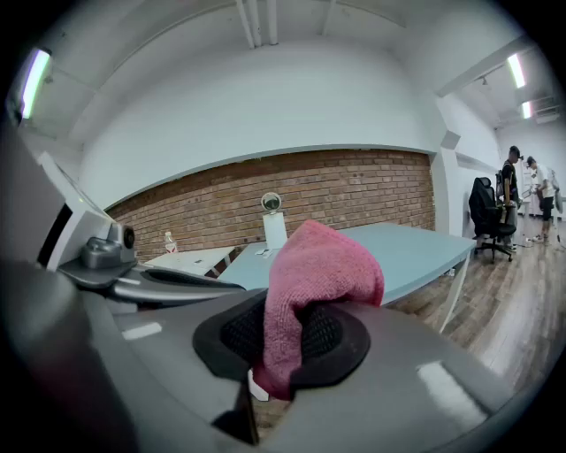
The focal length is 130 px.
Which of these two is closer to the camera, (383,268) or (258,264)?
(383,268)

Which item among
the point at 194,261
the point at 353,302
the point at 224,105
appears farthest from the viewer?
the point at 224,105

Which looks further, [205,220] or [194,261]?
[205,220]

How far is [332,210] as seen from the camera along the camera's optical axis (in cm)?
105.2

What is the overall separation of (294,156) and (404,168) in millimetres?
1122

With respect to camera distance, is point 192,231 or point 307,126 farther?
point 192,231

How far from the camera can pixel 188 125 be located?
2.719 ft

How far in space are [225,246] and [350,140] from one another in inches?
52.16

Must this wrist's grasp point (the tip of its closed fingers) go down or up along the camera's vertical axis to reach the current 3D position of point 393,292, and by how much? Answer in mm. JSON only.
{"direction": "down", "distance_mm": 132}

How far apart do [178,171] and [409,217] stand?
7.124ft

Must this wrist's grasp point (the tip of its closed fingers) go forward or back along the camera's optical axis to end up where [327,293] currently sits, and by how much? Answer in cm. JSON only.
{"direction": "back", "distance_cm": 3.6}

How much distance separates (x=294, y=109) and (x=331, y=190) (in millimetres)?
710

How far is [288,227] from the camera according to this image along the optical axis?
105.9cm

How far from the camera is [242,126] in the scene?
0.85 metres

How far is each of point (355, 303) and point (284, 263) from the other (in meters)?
0.06

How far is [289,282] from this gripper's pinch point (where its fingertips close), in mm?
29

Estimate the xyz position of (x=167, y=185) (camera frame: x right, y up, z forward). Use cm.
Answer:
(-113.7, 36.0, 101.0)

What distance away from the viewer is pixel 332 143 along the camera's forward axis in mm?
874

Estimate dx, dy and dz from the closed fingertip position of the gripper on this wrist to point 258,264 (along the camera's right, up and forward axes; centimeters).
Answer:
(-12.0, -14.5, 49.4)

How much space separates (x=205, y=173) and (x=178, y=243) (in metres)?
0.71

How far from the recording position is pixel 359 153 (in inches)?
39.70

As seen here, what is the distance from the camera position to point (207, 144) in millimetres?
858

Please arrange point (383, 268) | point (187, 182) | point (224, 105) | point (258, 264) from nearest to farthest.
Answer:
1. point (383, 268)
2. point (258, 264)
3. point (224, 105)
4. point (187, 182)

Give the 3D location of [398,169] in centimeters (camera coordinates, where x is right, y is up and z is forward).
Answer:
(110.2, 52.2, 102.4)

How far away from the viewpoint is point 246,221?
105.3cm

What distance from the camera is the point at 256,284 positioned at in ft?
1.43

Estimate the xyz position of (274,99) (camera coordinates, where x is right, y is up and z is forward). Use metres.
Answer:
(-0.089, 0.976, 0.831)
